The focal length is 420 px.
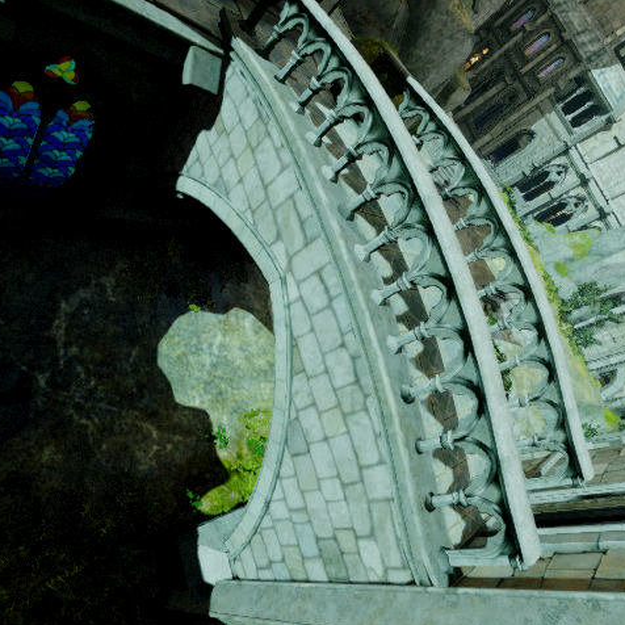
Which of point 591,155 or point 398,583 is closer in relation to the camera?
point 398,583

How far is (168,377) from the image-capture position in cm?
1081

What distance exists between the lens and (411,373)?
5.85 meters

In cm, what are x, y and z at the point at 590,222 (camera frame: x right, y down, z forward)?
(2236, -716, 3711)

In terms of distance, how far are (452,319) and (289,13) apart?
5.47 meters

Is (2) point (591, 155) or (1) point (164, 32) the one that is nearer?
(1) point (164, 32)

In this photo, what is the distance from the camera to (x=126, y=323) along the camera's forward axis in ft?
34.3

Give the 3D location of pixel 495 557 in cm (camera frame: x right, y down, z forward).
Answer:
(205, 279, 484)

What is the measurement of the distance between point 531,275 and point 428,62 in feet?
31.0

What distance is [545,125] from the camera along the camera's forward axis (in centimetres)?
3747

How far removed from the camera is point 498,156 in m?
44.0

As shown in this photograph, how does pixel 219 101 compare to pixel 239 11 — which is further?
pixel 239 11

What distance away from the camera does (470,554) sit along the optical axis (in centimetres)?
504

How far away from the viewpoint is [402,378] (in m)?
5.64

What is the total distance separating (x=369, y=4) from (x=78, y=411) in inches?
537

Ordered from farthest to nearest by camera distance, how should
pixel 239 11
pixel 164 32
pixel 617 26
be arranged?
pixel 617 26
pixel 239 11
pixel 164 32

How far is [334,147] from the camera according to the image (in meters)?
7.91

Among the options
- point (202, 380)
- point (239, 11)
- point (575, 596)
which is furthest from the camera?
point (202, 380)

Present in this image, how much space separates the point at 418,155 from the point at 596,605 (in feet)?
16.4

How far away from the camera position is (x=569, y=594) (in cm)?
389

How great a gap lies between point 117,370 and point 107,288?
2.11 metres

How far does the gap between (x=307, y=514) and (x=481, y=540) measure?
2.53 meters

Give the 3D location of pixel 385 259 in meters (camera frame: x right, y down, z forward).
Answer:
(1.17, -0.86, 7.19)
